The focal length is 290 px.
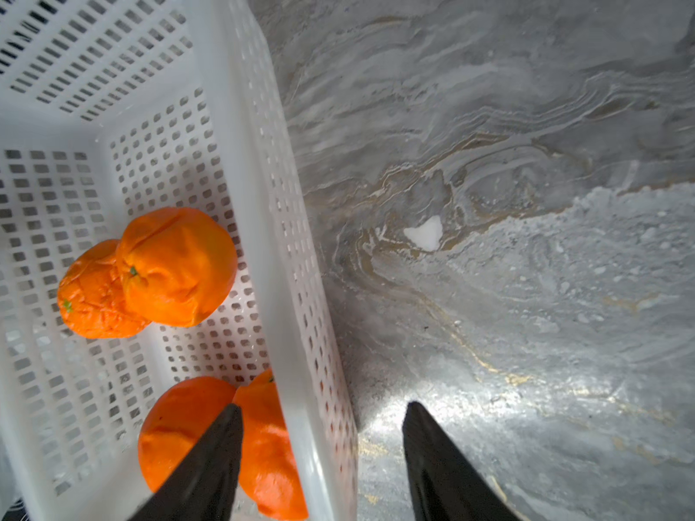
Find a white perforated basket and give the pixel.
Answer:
[282,226]

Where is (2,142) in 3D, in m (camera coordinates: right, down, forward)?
(-0.241, -0.077, 0.183)

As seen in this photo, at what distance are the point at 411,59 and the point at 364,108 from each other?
0.108 ft

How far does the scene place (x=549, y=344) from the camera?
6.43 inches

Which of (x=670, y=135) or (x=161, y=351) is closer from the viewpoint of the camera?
(x=670, y=135)

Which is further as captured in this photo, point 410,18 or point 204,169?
point 204,169

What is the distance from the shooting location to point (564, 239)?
0.502ft

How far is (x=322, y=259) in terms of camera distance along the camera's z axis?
0.197m

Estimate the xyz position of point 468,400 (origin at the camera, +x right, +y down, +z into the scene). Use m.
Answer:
(0.071, 0.079, 0.183)

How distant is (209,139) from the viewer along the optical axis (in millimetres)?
209

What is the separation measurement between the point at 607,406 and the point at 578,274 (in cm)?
6.5

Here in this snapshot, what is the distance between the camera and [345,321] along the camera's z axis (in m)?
0.200

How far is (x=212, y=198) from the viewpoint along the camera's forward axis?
0.216 meters

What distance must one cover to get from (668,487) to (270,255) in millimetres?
220

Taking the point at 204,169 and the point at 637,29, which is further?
the point at 204,169

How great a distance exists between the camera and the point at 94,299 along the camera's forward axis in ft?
0.574

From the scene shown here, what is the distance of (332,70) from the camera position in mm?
173

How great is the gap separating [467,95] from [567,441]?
180 mm
